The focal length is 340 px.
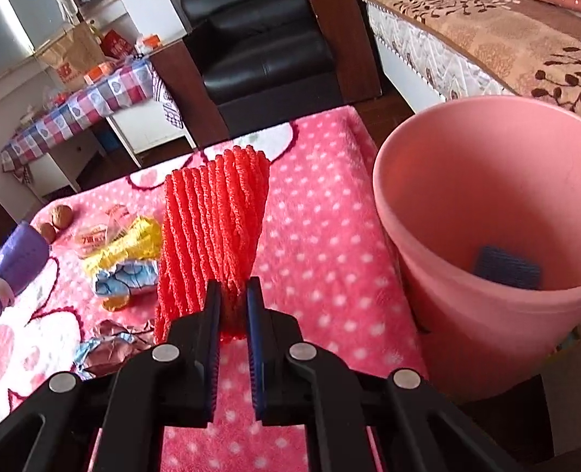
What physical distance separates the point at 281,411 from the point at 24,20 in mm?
2864

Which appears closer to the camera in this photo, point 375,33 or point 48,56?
point 375,33

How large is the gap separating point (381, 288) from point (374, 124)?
1.15 m

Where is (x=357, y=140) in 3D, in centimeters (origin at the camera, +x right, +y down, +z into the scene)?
(7.3, -10.0, 34.5)

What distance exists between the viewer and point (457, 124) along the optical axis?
0.897 ft

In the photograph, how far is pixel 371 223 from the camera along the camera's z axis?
0.24m

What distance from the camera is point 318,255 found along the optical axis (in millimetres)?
246

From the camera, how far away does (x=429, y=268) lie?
0.17 metres

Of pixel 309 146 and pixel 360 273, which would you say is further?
pixel 309 146

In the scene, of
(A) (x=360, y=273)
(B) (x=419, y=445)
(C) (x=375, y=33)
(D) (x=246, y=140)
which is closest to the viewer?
(B) (x=419, y=445)

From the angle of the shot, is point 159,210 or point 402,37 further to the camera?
point 402,37

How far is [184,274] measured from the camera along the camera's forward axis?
0.13 metres

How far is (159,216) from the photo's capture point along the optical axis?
353 millimetres

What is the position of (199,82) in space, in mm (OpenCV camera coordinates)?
(-372, -650, 1274)

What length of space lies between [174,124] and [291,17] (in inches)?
31.33

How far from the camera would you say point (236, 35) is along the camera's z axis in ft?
4.85

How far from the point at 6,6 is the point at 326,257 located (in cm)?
290.7

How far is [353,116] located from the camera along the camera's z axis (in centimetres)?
35.4

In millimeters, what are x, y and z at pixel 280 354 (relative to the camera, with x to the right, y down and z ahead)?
(-2, 31, 84)

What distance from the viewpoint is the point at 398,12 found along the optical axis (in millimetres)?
717

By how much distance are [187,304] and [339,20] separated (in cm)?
131.5

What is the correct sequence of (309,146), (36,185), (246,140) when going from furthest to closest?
1. (36,185)
2. (246,140)
3. (309,146)

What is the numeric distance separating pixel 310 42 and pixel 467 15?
81.4 cm
